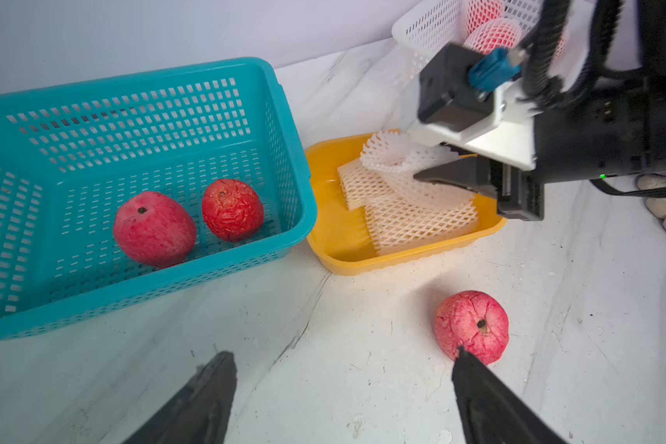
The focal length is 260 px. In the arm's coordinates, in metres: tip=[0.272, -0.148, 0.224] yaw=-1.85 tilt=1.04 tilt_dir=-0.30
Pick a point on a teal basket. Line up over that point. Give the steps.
Teal basket: at (80, 145)
Spot straight below the gripper: (340, 387)
Error right in the picture ≈ -0.340 m
Error up in the picture ≈ 0.247 m
Picture right, in the arm's axes = (cos(yaw), sin(yaw)) = (cos(-1.85), sin(-1.85)) = (-0.276, -0.961)
Picture up, in the arm's axes = (-sin(yaw), cos(yaw)) = (0.961, -0.276)
Move = error right × picture right + error up × picture up = -0.340 × (-0.276, -0.961) + 0.247 × (0.961, -0.276) = (0.331, 0.259) m
Goal = tip + move = (0.272, -0.148) + (0.331, 0.259) = (0.603, 0.111) m
Length of the move = √(0.331² + 0.259²) = 0.420 m
Lined up already (within 0.02 m)? 0.420 ≥ 0.02, so no
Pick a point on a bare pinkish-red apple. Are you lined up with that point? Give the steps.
Bare pinkish-red apple: at (471, 324)
Spot straight below the gripper: (340, 387)
Error right in the picture ≈ 0.120 m
Error up in the picture ≈ 0.045 m
Picture right, in the arm's axes = (cos(yaw), sin(yaw)) = (cos(-1.85), sin(-1.85)) = (-0.276, -0.961)
Picture up, in the arm's axes = (-sin(yaw), cos(yaw)) = (0.961, -0.276)
Move = error right × picture right + error up × picture up = 0.120 × (-0.276, -0.961) + 0.045 × (0.961, -0.276) = (0.010, -0.128) m
Goal = tip + move = (0.272, -0.148) + (0.010, -0.128) = (0.282, -0.276) m
Length of the move = √(0.010² + (-0.128)²) = 0.128 m
Lined up (within 0.02 m)? 0.128 ≥ 0.02, so no
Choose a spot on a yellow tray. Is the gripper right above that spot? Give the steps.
Yellow tray: at (341, 244)
Spot straight below the gripper: (340, 387)
Error right in the picture ≈ -0.002 m
Error up in the picture ≈ 0.147 m
Picture right, in the arm's axes = (cos(yaw), sin(yaw)) = (cos(-1.85), sin(-1.85)) = (-0.276, -0.961)
Picture up, in the arm's axes = (-sin(yaw), cos(yaw)) = (0.961, -0.276)
Move = error right × picture right + error up × picture up = -0.002 × (-0.276, -0.961) + 0.147 × (0.961, -0.276) = (0.142, -0.039) m
Goal = tip + move = (0.272, -0.148) + (0.142, -0.039) = (0.414, -0.187) m
Length of the move = √(0.142² + (-0.039)²) = 0.147 m
Lined up (within 0.02 m)? 0.147 ≥ 0.02, so no
